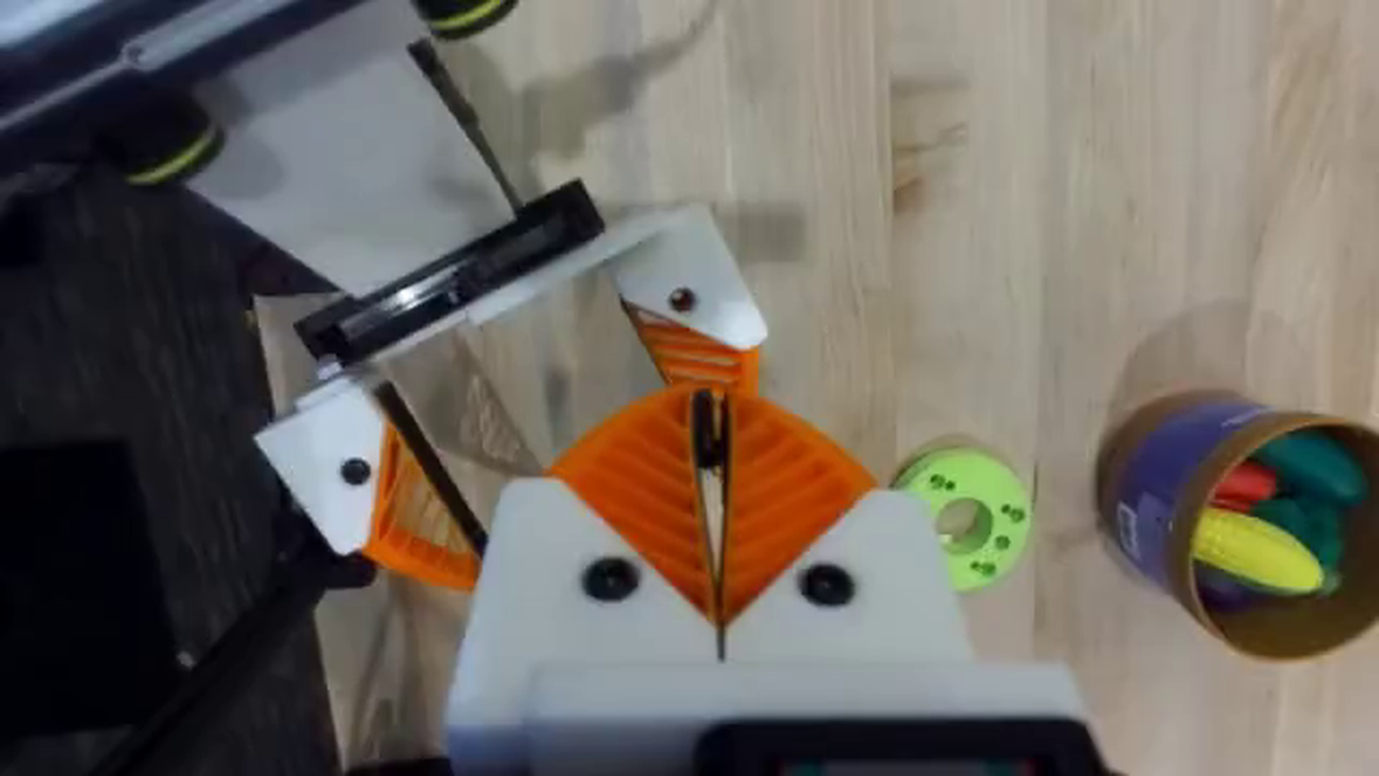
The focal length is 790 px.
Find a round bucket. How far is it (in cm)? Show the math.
Location: (1186, 440)
Edges: (1237, 395), (1237, 647)
Apparent size = 647 - 395 = 252 px
True size ≈ 14.1 cm
Distance from the camera = focal length * true size / apparent size = 790 * 14.1 / 252 = 44.2 cm
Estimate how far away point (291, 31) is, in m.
0.13
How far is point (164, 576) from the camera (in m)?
1.29
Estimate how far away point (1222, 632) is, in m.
0.44
